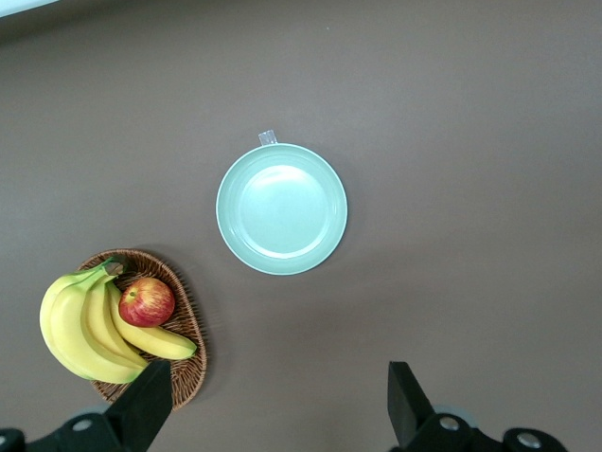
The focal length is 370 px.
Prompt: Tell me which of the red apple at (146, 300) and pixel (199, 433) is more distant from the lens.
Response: pixel (199, 433)

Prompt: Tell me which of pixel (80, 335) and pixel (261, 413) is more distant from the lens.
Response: pixel (261, 413)

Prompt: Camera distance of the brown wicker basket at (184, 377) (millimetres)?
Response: 602

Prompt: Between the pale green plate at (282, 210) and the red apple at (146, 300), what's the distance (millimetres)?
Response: 240

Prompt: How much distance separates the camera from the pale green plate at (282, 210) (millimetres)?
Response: 572

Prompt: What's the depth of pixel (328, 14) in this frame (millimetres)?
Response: 544

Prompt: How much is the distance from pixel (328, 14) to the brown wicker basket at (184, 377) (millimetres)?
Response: 613

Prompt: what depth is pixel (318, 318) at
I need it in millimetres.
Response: 589

